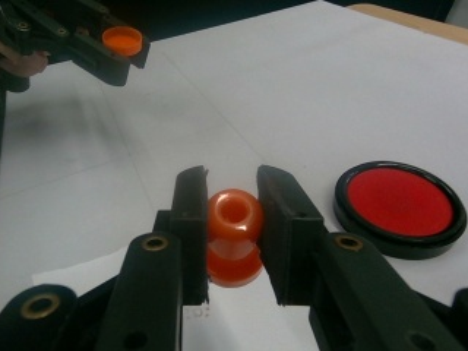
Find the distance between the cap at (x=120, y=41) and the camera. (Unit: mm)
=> 217 mm.
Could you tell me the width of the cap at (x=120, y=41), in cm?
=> 2.7 cm.
